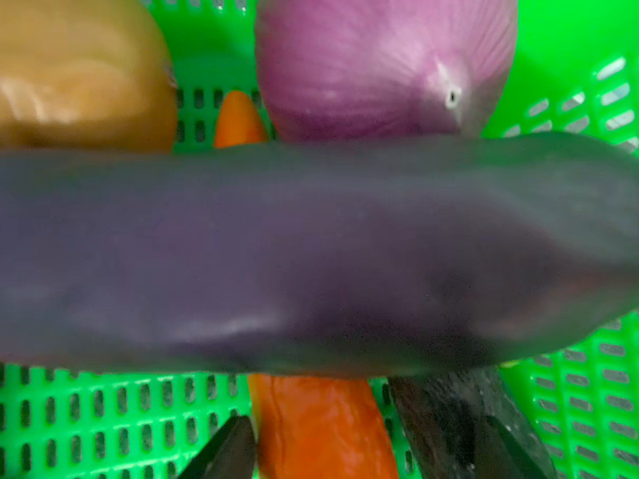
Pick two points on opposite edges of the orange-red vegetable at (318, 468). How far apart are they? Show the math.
True size ~ 3.4 cm
Edge pixels: (259, 476), (395, 460)
Size in the image = sqrt((395 - 259)**2 + (476 - 460)**2) = 137 px
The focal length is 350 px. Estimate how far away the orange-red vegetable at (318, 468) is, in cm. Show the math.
Depth = focal length * true size / size in the image = 350 * 3.4 / 137 = 8.7 cm
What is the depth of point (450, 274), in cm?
6.7
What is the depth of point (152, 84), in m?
0.082
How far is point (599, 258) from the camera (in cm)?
6.9
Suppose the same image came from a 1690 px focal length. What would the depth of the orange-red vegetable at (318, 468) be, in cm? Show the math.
Depth = focal length * true size / size in the image = 1690 * 3.4 / 137 = 41.9 cm
